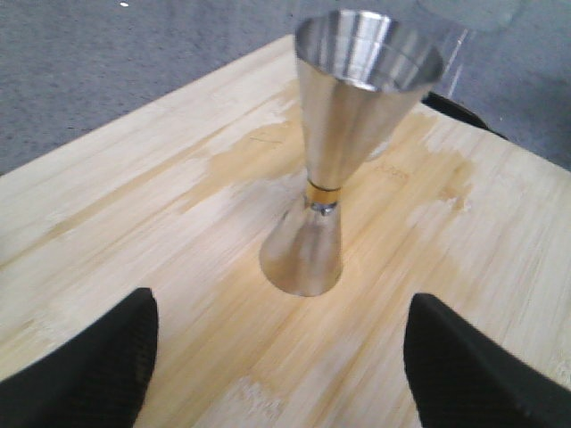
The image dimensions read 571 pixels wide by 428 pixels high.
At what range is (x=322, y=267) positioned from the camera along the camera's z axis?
206 millimetres

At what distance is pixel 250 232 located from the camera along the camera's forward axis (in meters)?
0.23

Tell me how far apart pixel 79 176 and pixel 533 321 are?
0.781 feet

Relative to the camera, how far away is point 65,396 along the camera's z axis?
0.224ft

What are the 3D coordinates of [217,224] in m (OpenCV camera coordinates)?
(-0.035, 0.014, 0.224)

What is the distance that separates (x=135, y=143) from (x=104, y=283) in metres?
0.09

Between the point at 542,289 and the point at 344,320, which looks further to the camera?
the point at 542,289

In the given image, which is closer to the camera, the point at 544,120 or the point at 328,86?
the point at 328,86

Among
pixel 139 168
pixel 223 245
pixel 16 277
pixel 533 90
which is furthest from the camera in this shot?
pixel 533 90

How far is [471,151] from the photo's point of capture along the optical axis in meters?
0.30

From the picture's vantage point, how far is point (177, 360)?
174 millimetres

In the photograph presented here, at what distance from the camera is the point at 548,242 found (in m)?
0.25

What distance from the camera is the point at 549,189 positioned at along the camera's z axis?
11.21 inches

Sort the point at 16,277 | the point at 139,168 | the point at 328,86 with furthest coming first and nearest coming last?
the point at 139,168
the point at 16,277
the point at 328,86

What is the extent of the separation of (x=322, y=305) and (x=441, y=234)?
3.35 inches

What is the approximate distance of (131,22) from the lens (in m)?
0.38

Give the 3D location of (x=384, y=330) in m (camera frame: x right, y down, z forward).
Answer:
(0.045, 0.061, 0.201)

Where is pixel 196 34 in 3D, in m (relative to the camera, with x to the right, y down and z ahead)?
(-0.078, -0.141, 0.384)

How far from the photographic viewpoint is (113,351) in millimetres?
86

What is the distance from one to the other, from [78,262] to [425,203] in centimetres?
18.6

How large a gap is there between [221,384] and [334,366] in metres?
0.05

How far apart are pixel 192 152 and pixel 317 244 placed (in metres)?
0.10

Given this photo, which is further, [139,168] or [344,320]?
[139,168]
